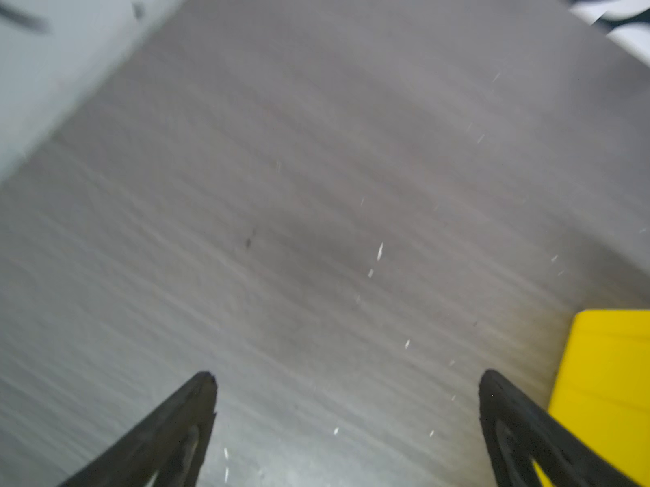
If I'm looking through this camera, how far away is the spot at x=512, y=233, in cm?
=> 22.8 centimeters.
Tell me the distance from the camera to the spot at x=531, y=397. Answer in cm.
=> 20.2 centimeters.
The spot at x=512, y=233 from the spot at x=369, y=153, distance, in cm?
=> 13.9 centimeters.
Estimate the camera's range to the spot at x=369, y=153. Answer in cm.
=> 22.4 centimeters.
